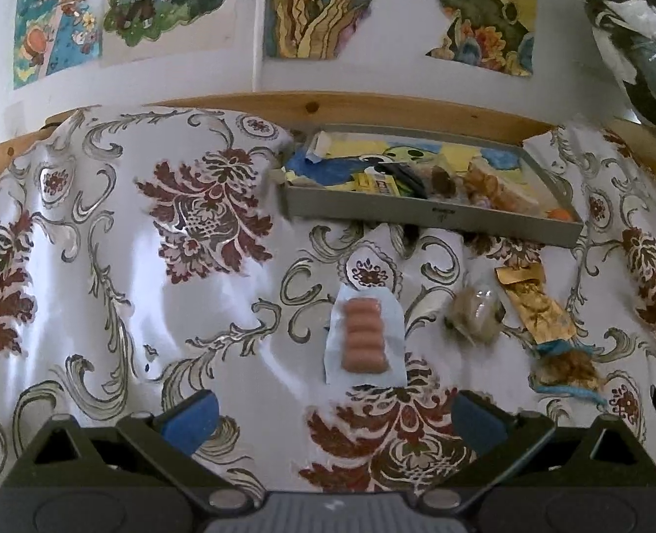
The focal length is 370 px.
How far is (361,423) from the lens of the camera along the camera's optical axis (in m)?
0.238

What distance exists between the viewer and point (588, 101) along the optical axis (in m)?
0.616

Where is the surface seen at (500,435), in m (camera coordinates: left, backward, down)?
(-0.050, -0.089, 0.048)

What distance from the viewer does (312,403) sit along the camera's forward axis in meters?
0.245

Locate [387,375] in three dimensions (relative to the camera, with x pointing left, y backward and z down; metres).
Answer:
(-0.047, -0.277, 0.086)

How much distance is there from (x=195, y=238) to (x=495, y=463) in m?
0.327

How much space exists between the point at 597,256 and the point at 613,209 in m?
0.075

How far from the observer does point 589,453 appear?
0.187ft

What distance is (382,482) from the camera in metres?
0.196

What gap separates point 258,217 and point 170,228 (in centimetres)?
10.2

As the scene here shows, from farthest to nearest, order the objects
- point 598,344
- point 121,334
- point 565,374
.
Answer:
point 598,344
point 565,374
point 121,334

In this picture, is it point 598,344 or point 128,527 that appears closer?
point 128,527

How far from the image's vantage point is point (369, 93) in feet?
1.816

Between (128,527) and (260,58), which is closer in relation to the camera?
(128,527)

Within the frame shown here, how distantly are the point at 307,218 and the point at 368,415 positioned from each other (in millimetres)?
235

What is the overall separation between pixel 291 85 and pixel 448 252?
429 millimetres

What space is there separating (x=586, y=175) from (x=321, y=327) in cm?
46.4

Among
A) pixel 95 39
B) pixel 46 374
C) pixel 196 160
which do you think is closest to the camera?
pixel 46 374

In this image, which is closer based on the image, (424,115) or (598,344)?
(598,344)

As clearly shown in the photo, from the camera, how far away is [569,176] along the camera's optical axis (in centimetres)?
44.3

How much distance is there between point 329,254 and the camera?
14.98 inches

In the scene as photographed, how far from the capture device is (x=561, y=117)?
636mm

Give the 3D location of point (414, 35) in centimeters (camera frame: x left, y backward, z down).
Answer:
(-15.4, -56.0, -43.1)
